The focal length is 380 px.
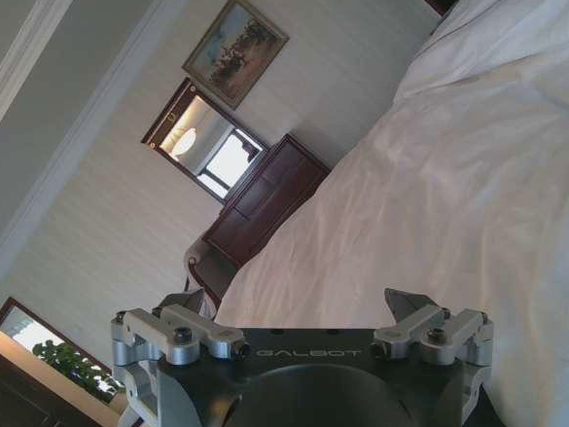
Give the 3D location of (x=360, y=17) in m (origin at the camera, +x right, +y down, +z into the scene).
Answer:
(0.633, -1.635, 3.157)

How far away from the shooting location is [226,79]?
3327mm

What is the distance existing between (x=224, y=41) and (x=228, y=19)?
17.6 centimetres

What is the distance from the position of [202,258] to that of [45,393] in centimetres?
281.8

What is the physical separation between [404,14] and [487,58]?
9.171 feet

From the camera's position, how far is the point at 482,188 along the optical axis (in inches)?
19.37

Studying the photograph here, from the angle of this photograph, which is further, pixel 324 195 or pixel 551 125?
pixel 324 195

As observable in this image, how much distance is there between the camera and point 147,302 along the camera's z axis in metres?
3.80

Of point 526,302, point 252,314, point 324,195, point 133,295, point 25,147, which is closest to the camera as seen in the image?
point 526,302

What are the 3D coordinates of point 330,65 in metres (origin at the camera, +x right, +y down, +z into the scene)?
(0.392, -1.272, 3.260)

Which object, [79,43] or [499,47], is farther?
[79,43]

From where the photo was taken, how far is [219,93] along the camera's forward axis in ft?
11.02

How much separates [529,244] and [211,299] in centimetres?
284.0

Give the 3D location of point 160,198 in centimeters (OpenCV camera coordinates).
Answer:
(-118.2, -13.9, 361.9)

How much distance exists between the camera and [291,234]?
50.45 inches

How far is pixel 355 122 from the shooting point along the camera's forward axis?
3.36m

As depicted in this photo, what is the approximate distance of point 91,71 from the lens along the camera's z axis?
3072 millimetres

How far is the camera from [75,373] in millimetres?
4689

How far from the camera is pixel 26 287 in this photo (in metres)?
3.90

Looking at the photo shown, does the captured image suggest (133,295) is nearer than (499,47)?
No

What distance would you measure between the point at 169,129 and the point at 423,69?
274.8 cm

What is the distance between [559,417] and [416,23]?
348.4 centimetres

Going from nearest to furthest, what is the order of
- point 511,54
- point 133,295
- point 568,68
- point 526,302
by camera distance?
point 526,302 → point 568,68 → point 511,54 → point 133,295
